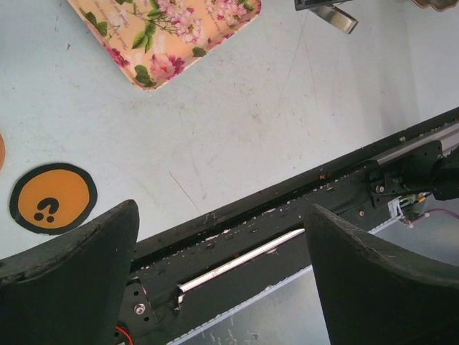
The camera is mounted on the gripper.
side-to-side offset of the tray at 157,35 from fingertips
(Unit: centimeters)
7.9 cm left, roughly.

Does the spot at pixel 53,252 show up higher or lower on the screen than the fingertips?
In the picture, the spot at pixel 53,252 appears lower than the fingertips.

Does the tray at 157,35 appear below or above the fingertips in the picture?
The tray at 157,35 appears above the fingertips in the picture.

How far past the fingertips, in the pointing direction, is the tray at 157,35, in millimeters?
Approximately 292 mm.

